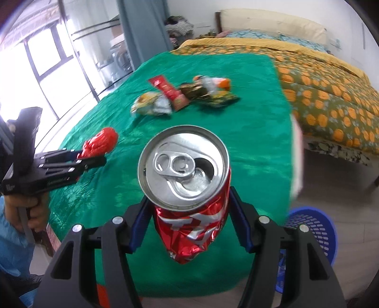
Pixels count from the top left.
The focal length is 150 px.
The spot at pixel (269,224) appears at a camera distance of 6 centimeters.
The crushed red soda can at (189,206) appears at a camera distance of 8 centimeters.
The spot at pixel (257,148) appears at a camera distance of 19 centimeters.
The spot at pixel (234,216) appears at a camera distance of 9 centimeters.
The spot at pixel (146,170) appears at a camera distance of 9 centimeters.
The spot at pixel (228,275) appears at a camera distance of 10 centimeters.
